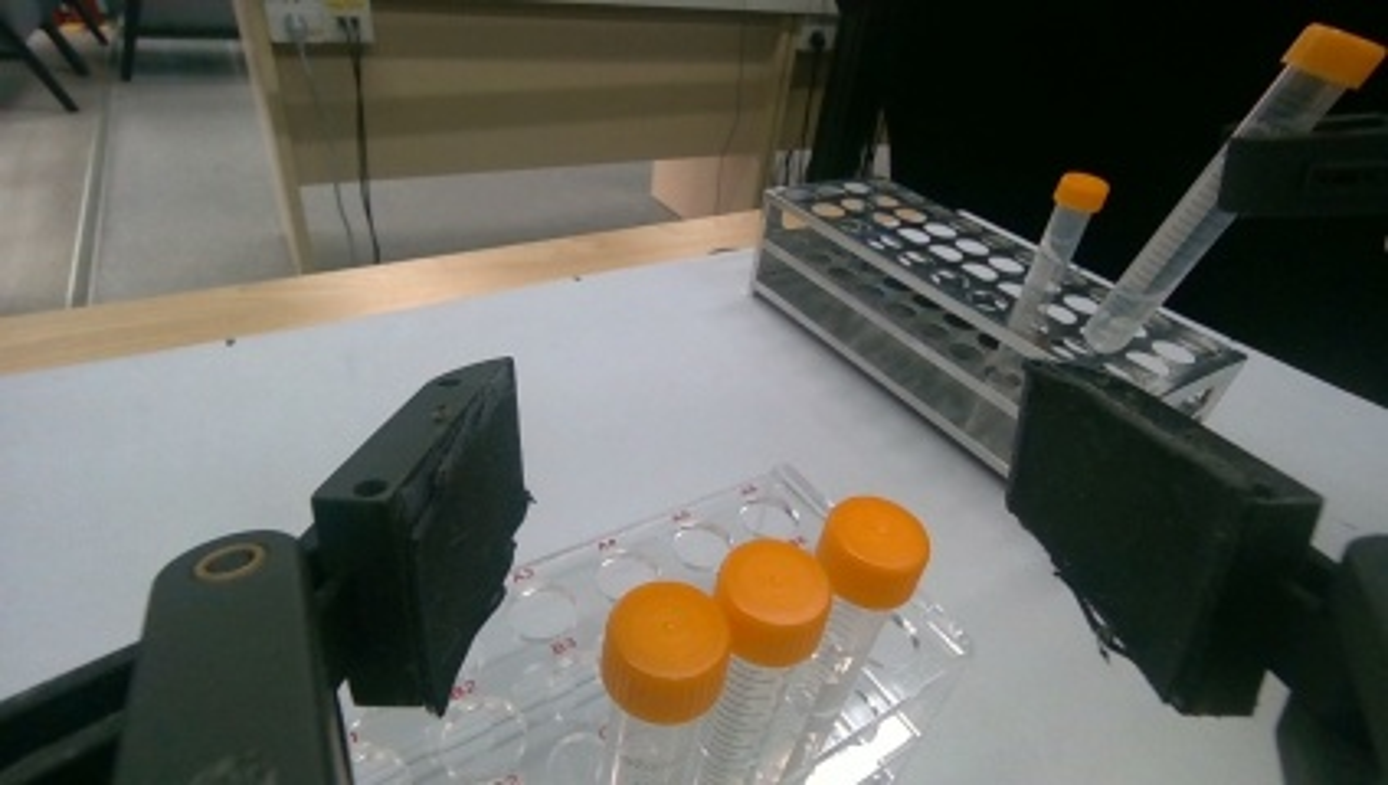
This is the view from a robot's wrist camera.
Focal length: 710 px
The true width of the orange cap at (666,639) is 0.020 meters.
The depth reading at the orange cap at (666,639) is 0.114 meters.
